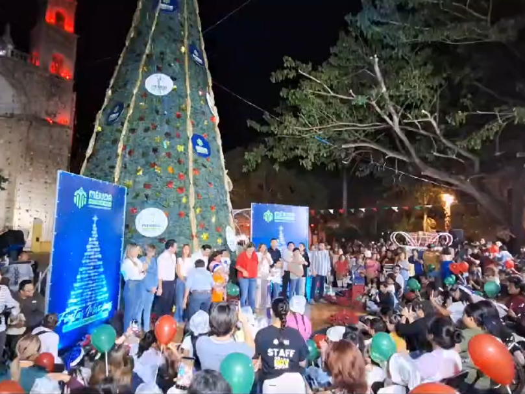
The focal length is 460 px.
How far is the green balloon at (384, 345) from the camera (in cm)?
397.3
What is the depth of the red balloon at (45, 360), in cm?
360.2
